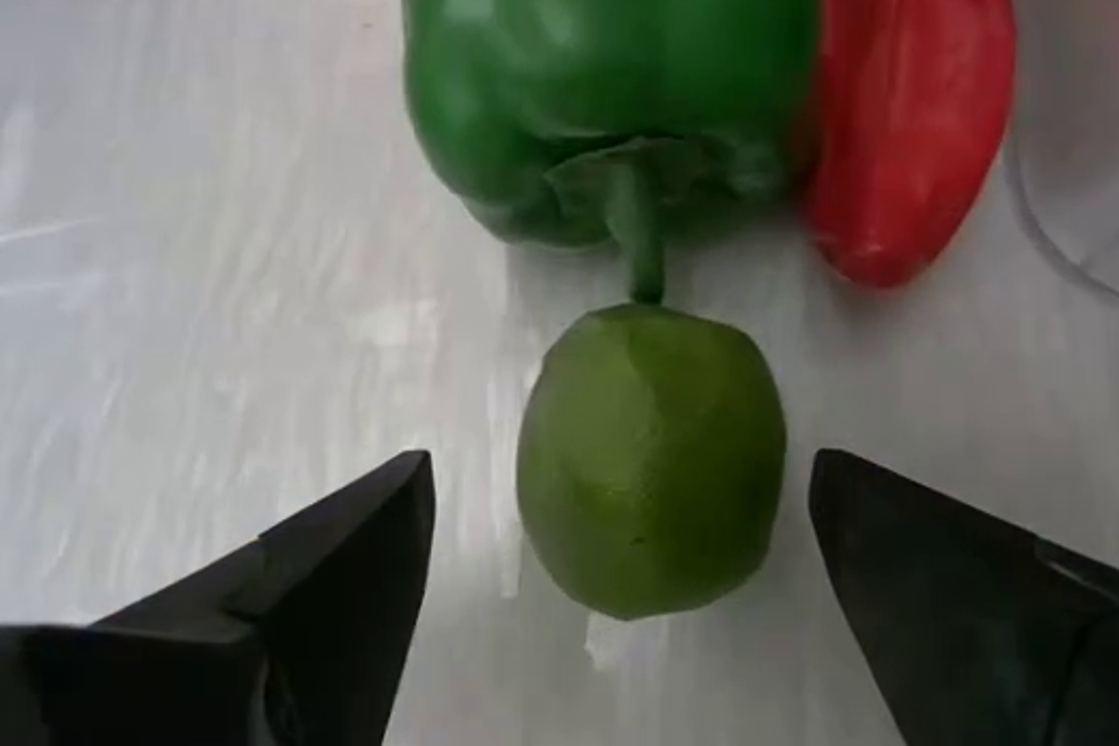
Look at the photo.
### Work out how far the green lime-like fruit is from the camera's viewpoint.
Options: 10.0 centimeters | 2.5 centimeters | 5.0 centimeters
10.0 centimeters

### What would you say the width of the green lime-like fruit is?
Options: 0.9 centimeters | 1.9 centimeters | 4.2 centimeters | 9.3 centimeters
4.2 centimeters

